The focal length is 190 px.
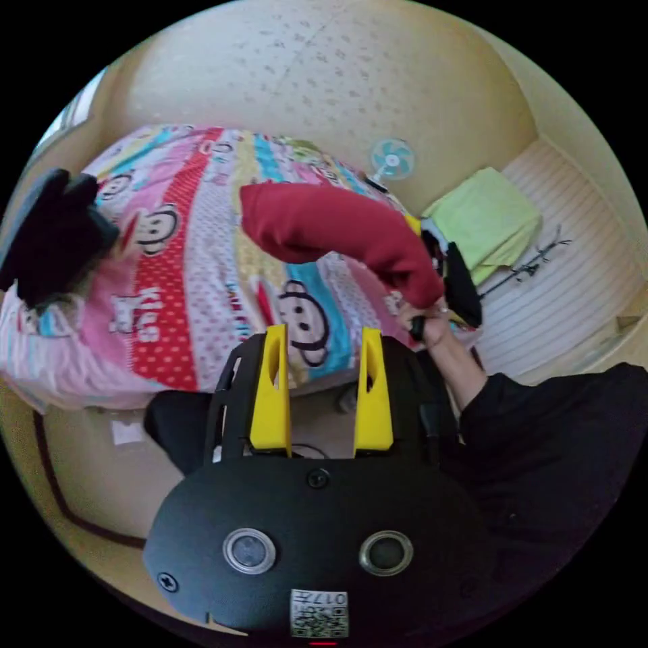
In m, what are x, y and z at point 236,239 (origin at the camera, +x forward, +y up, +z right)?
(0.357, 0.195, -0.197)

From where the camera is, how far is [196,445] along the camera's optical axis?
18.9 centimetres

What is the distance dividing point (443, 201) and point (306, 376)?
7.717 feet

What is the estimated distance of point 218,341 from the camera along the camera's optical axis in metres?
0.26

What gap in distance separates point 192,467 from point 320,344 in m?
0.29

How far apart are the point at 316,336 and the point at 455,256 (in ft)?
2.33

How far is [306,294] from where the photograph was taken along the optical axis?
38.0cm

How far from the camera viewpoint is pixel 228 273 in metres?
0.31

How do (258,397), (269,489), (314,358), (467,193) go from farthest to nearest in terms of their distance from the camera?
(467,193) → (314,358) → (258,397) → (269,489)

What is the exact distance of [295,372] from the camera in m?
0.32

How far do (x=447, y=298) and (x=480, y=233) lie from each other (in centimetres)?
147.9

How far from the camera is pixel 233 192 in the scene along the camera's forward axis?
429 millimetres

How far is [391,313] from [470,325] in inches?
19.94

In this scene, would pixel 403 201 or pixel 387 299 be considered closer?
pixel 387 299

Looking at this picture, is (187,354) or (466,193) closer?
(187,354)

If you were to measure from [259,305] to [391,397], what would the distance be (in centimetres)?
29.1

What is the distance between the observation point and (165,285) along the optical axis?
9.35 inches

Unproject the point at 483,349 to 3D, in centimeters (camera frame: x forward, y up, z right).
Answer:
(186.9, -23.7, 193.3)

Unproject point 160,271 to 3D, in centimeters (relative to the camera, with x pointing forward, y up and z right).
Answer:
(24.2, 10.2, -28.8)

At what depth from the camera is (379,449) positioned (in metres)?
0.06

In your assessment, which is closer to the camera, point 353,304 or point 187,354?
point 187,354

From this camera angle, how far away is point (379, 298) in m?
0.48

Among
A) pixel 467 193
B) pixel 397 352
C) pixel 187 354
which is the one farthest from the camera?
pixel 467 193
